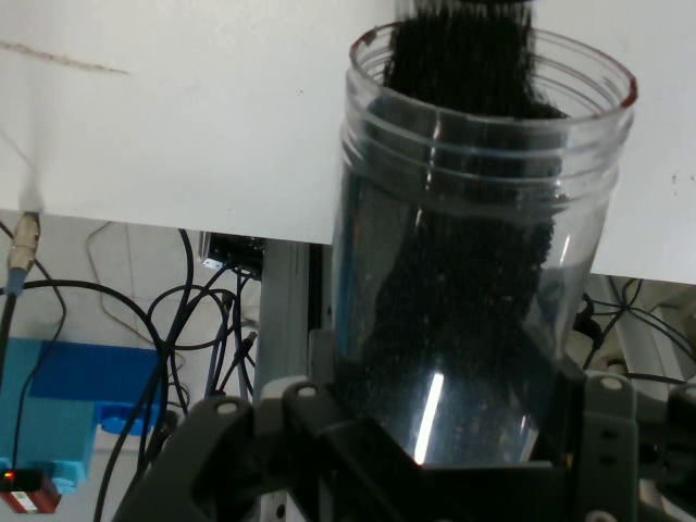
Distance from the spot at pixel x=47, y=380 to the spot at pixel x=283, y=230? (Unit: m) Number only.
1.350
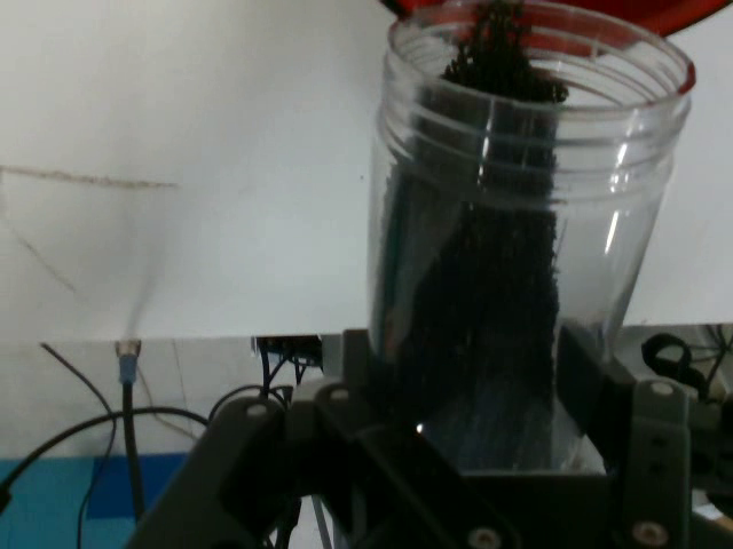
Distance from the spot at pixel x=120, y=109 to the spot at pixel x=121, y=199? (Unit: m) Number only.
0.052
